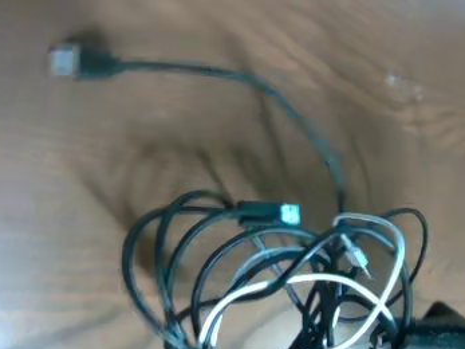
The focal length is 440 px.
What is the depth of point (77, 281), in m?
0.25
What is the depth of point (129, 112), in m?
0.26
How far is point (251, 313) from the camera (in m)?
0.36
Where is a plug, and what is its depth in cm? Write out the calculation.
Position in the image: (79, 62)
Edges: (50, 61), (119, 61)
Span in pixels = 119 - 50 = 69 px
Real span ≈ 3.6 cm
Distance from the camera = focal length * real span / span in pixels = 440 * 3.6 / 69 = 23.0 cm
